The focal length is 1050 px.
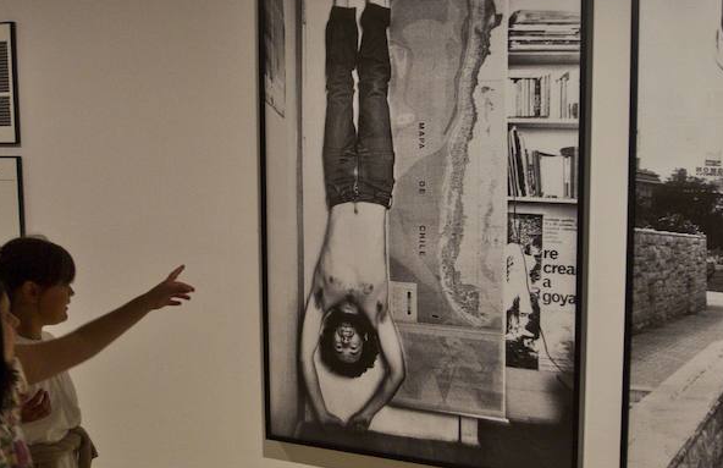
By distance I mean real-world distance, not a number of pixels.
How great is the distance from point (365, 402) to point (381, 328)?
0.98ft

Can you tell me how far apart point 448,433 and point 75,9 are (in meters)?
2.37

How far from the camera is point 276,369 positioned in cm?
405

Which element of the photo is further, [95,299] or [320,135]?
[95,299]

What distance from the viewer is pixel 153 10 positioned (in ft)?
14.0

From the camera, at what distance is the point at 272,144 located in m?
3.99

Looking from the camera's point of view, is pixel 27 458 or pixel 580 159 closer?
pixel 27 458

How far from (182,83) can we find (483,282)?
1.51m

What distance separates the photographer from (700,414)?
3278 mm

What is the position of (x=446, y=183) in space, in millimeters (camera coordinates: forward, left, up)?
(3617, -289, 167)

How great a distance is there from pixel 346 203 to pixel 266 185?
0.36 meters

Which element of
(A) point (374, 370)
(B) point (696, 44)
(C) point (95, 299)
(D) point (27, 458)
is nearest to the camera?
(D) point (27, 458)

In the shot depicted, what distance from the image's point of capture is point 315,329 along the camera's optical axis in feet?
12.9

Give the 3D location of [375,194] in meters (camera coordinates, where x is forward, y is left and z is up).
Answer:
(3.76, -0.05, 0.14)

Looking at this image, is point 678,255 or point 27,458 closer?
point 27,458

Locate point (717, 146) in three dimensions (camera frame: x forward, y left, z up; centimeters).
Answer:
(320, -107, 26)

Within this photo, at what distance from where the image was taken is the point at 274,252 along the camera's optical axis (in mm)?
4008

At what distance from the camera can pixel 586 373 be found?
11.4 feet

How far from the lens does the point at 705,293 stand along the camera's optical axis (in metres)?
3.24

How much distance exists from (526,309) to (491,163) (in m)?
0.50

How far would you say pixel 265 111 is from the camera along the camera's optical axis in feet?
13.1

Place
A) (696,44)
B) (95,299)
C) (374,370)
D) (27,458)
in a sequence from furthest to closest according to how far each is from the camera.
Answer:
(95,299) → (374,370) → (696,44) → (27,458)

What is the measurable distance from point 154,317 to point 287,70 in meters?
1.21
